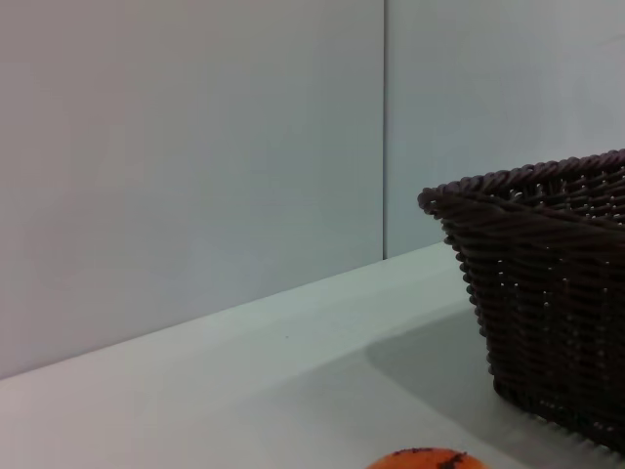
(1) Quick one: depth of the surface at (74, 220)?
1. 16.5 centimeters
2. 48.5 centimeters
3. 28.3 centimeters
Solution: 2
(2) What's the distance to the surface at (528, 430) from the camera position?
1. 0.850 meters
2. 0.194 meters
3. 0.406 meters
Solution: 3
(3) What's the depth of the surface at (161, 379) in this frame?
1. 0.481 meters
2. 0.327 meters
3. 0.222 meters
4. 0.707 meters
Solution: 1
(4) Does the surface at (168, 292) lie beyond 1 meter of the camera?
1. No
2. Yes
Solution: 1
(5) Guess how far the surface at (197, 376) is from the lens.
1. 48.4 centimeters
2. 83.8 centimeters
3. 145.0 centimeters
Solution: 1
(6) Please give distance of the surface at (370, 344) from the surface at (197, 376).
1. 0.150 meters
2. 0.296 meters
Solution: 1
